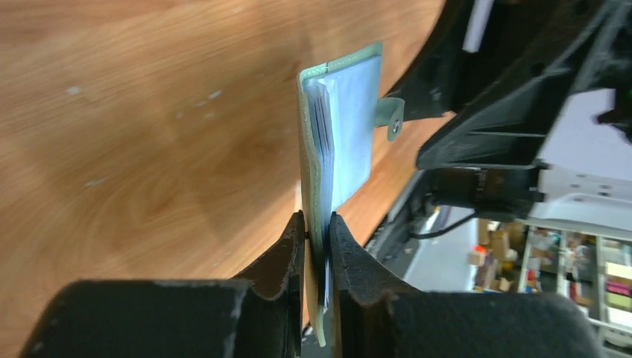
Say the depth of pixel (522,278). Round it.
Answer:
413 centimeters
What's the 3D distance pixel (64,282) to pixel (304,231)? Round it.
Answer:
11 centimeters
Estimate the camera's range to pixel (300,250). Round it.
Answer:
10 centimeters
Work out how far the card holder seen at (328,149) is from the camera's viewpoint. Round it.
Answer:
12 centimeters
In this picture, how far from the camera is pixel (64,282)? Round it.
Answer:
14 centimeters
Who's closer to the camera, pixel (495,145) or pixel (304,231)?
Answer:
Pixel (304,231)
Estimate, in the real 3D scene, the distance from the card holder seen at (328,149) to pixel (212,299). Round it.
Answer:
9 centimeters
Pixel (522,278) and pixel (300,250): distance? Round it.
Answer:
494 centimeters
